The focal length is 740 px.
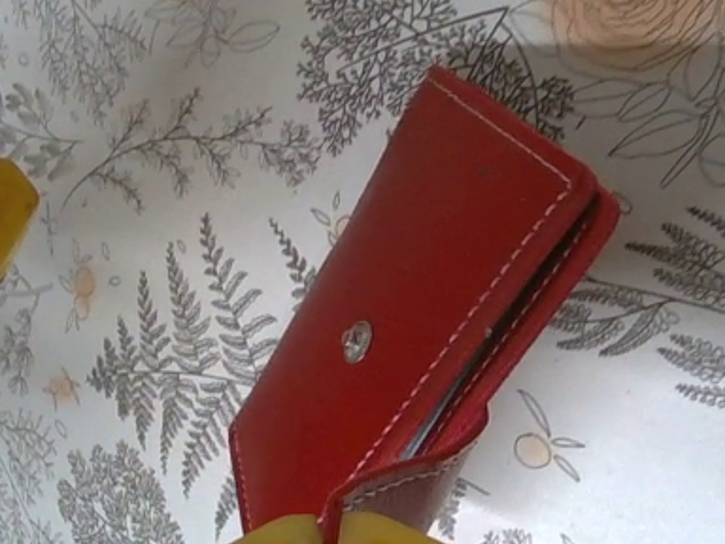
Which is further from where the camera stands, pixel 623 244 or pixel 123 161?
pixel 123 161

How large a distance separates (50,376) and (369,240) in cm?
19.0

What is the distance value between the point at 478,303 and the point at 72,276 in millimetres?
201

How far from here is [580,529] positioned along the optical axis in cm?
16.2

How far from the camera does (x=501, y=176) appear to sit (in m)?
0.131

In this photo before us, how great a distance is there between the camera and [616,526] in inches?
6.22

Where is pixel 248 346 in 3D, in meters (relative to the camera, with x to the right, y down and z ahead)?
(-0.035, 0.023, 0.222)

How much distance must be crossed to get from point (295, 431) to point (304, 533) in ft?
0.246

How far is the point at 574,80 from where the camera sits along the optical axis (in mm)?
161

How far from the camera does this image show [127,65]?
0.837 feet

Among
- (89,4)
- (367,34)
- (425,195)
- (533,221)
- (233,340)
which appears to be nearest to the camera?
(533,221)

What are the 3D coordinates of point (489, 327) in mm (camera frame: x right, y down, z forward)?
(21, 9, 124)

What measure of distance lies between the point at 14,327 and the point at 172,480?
0.114 m

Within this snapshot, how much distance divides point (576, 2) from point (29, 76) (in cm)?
22.8

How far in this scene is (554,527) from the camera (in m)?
0.166

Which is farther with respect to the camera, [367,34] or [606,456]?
[367,34]

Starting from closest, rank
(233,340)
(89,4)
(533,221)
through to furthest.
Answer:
(533,221), (233,340), (89,4)

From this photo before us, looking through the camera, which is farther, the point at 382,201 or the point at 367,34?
the point at 367,34

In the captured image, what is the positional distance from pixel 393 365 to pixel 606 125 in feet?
0.226

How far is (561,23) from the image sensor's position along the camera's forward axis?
16.3 cm

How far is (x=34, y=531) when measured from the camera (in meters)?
0.299

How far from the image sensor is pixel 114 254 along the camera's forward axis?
261 millimetres

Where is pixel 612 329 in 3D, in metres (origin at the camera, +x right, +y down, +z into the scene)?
(0.052, 0.012, 0.158)
